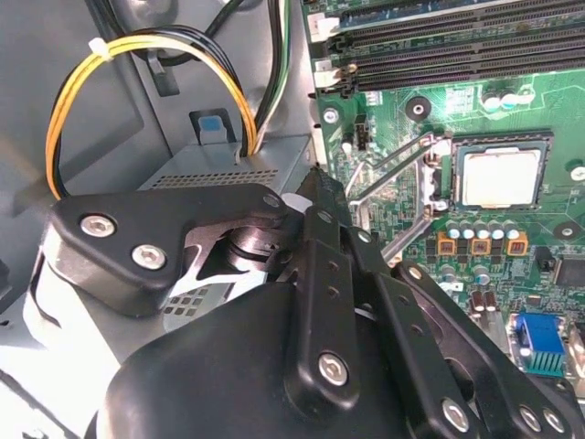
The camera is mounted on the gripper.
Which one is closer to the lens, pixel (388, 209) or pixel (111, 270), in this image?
Pixel (111, 270).
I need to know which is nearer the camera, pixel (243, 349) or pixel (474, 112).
Looks like pixel (243, 349).
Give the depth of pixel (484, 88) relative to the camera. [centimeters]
Its depth is about 16.3 centimetres.
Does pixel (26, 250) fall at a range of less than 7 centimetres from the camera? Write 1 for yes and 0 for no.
0
